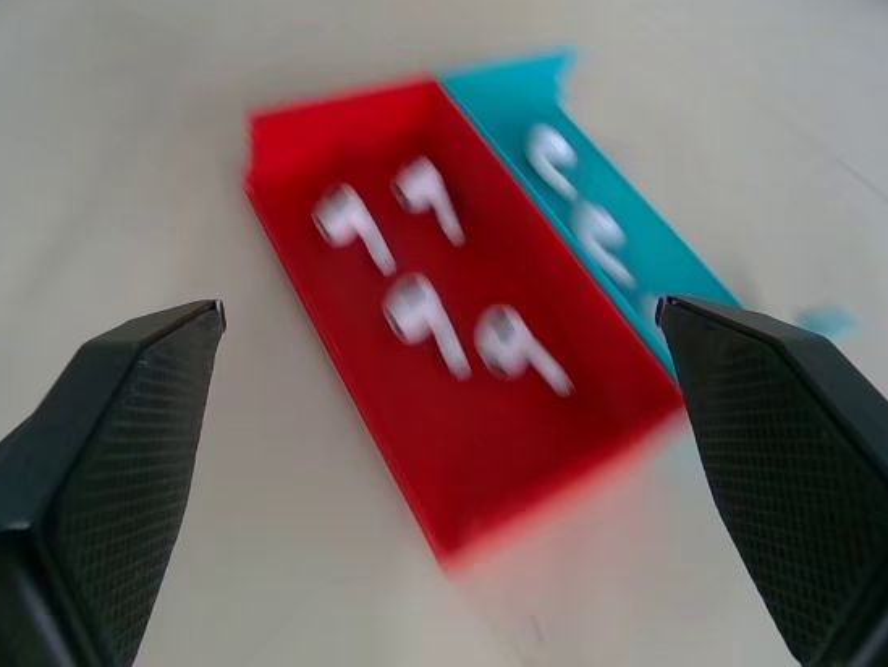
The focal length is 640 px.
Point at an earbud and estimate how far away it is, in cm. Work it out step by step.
Pixel: (413, 306)
Edge pixels: (404, 342), (449, 320)
Apparent span = √((449 - 404)² + (342 - 320)²) = 50 px
True span ≈ 1.7 cm
Depth = focal length · true span / apparent span = 640 · 1.7 / 50 = 21.8 cm
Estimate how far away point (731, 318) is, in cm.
8.6
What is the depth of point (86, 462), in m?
0.060
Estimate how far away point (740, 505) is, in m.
0.079
